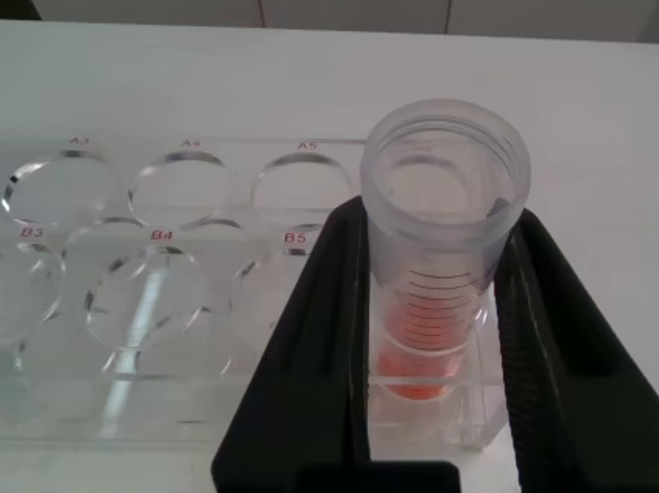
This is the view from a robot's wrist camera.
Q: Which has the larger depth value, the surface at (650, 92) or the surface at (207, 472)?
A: surface at (650, 92)
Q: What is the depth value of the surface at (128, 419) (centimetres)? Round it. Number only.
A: 18
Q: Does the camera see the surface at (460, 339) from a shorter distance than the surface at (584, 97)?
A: yes
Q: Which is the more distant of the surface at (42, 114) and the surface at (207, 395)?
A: surface at (42, 114)
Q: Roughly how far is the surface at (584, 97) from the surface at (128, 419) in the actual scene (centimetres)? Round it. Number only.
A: 27
